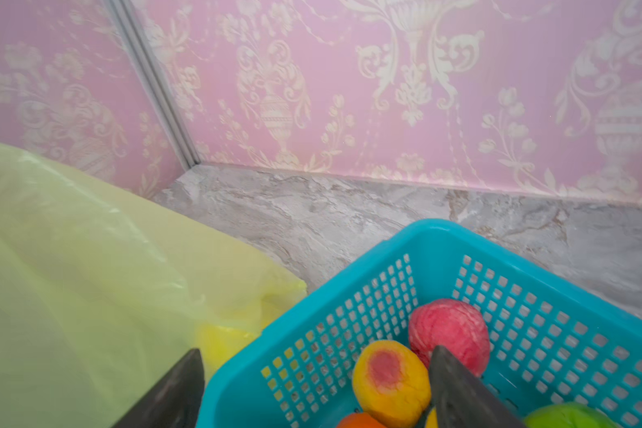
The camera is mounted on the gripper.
How far does the hand have to reach forward to get level with the wrinkled yellow-orange fruit at pixel (392,390)? -> roughly 68 mm
For a straight-on approach to the wrinkled yellow-orange fruit at pixel (392,390), what lateral and vertical repositioning does the gripper need first? -> right by 63 mm, then down by 130 mm
